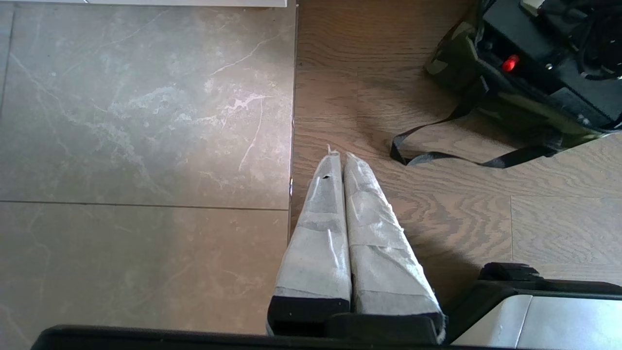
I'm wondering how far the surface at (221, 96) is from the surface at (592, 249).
80.4 centimeters
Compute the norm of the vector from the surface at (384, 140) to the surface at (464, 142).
16.4 centimeters
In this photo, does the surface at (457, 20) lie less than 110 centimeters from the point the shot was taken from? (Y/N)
Y
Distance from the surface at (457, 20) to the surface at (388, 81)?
20.5 centimeters
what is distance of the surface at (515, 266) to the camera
53.4 centimeters
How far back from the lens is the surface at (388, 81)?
65.7 centimeters
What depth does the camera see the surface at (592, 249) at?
61.7 centimeters
